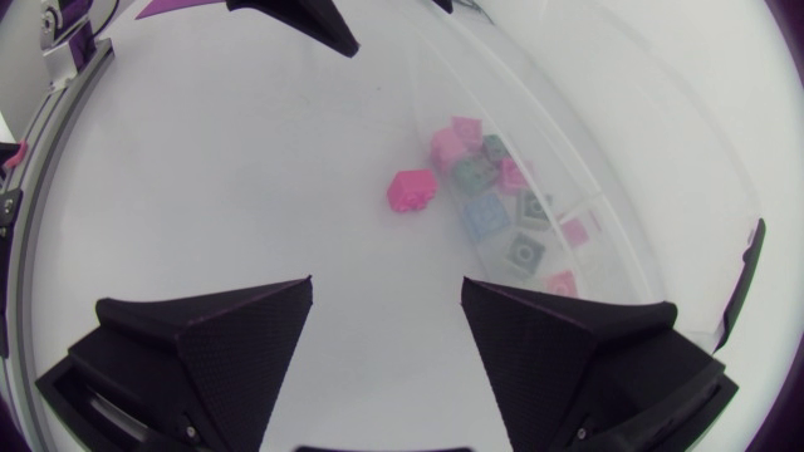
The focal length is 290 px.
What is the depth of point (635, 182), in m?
0.413
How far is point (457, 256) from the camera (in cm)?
23.9
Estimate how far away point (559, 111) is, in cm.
48.6
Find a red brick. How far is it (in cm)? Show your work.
Pixel: (411, 192)
Edges: (386, 193), (436, 188)
Span in pixels = sqrt((436 - 386)^2 + (193 - 188)^2) = 50 px
Physical span ≈ 4.1 cm
Depth = focal length * physical span / span in pixels = 290 * 4.1 / 50 = 23.8 cm
